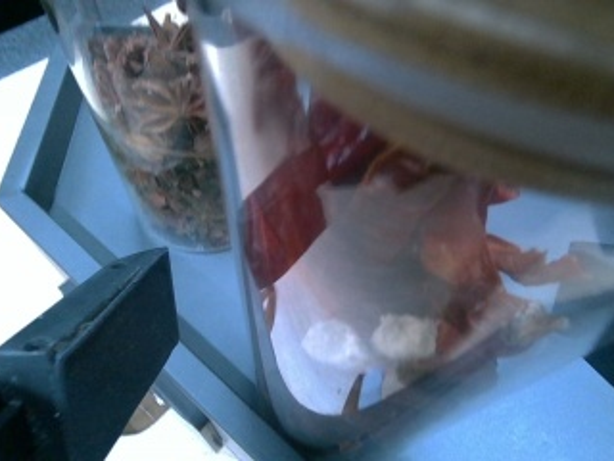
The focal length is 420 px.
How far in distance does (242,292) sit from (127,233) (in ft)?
0.192

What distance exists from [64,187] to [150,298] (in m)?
0.145

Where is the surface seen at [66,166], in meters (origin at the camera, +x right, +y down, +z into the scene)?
(-0.112, -0.030, 0.201)

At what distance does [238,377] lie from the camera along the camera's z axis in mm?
154

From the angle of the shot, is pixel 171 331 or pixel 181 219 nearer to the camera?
pixel 171 331

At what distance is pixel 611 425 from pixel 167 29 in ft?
0.666

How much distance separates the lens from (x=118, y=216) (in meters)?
0.190

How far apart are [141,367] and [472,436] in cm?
12.4

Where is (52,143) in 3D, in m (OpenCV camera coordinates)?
(-0.114, -0.039, 0.193)

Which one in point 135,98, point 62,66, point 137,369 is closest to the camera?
point 137,369

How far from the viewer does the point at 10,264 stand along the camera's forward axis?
1.022ft

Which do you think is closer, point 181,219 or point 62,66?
point 181,219

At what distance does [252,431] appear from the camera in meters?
0.128

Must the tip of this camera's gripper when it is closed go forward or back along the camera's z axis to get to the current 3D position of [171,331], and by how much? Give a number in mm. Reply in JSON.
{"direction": "back", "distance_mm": 24}

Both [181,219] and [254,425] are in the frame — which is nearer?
[254,425]

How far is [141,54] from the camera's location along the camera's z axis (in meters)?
0.117

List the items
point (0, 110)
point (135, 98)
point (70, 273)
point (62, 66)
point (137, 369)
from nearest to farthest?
point (137, 369) < point (135, 98) < point (70, 273) < point (62, 66) < point (0, 110)

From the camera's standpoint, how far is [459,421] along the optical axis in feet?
0.492

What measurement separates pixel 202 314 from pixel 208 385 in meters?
0.038

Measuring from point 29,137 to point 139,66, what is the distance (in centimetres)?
9.8

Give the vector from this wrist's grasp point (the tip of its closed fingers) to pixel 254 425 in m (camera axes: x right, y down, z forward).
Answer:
(-0.031, 0.053, 0.017)

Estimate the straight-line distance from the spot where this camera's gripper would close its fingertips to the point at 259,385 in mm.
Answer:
74

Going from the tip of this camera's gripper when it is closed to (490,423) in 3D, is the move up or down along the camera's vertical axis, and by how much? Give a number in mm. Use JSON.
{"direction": "down", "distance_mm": 65}

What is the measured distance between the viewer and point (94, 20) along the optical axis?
11.2 centimetres

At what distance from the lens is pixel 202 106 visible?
0.419 feet

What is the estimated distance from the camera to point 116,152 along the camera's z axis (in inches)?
5.93

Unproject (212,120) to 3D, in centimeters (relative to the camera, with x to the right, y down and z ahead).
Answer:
(-3.0, -3.5, 13.3)
